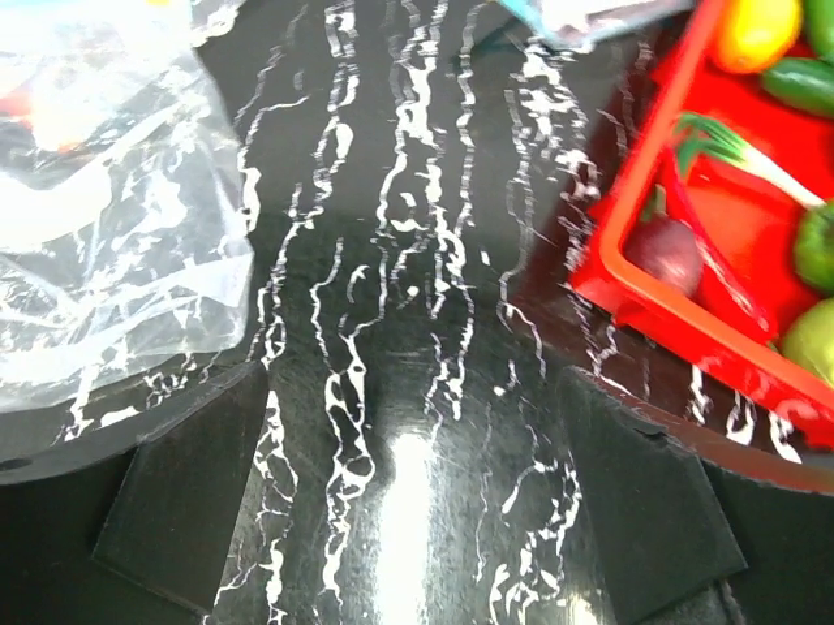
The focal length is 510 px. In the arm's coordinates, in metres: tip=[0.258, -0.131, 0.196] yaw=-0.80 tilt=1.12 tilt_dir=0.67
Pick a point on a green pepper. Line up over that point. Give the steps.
Green pepper: at (809, 270)
Going straight down, the gripper lands at: (357, 416)
Gap right in the image ≈ 0.341 m
Gap up in the image ≈ 0.114 m
Image right, in the arm's axes = (cos(yaw), sin(yaw)) = (cos(-0.80), sin(-0.80)) = (0.697, -0.717)
Image up, in the arm's axes = (-sin(yaw), cos(yaw)) = (0.717, 0.697)
Move = gap right × image right + gap up × image up = 0.341 × (0.697, -0.717) + 0.114 × (0.717, 0.697) = (0.319, -0.165) m
Goal = tip + move = (0.258, -0.131) + (0.319, -0.165) = (0.577, -0.296) m
Length of the move = √(0.319² + (-0.165)²) = 0.359 m
Already lined up (within 0.02 m)? 0.359 ≥ 0.02, so no
